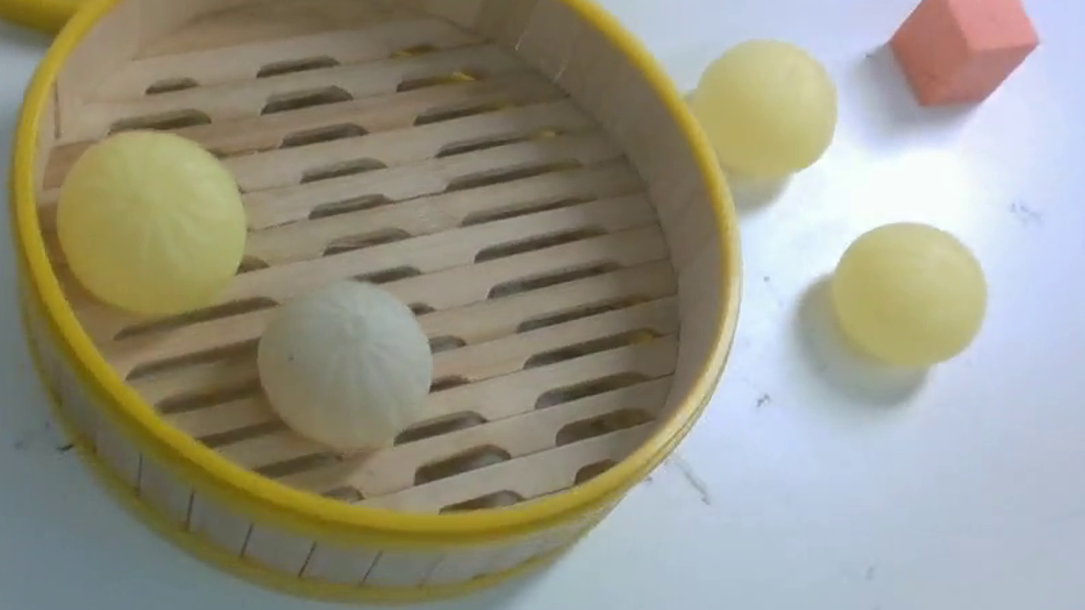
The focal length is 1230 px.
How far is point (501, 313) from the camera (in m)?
0.409
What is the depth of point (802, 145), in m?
0.458
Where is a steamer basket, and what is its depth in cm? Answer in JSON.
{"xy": [447, 125], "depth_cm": 43.2}
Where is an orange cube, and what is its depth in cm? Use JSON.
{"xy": [967, 37], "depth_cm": 48.6}
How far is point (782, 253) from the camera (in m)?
0.477
